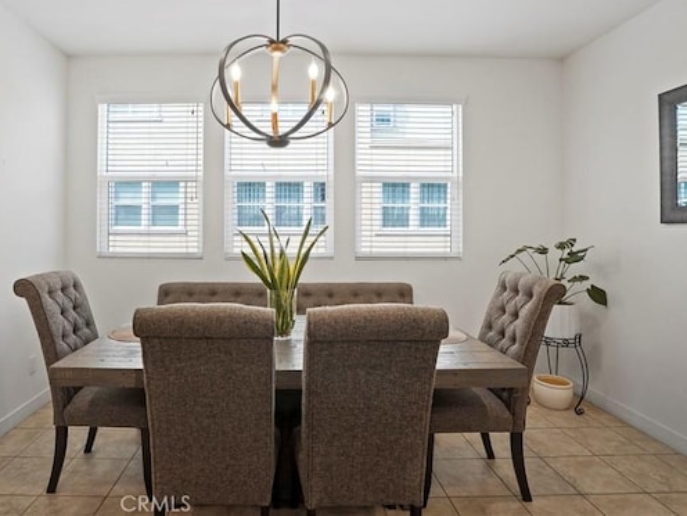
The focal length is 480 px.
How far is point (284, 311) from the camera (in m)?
2.430
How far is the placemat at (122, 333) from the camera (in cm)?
250.6
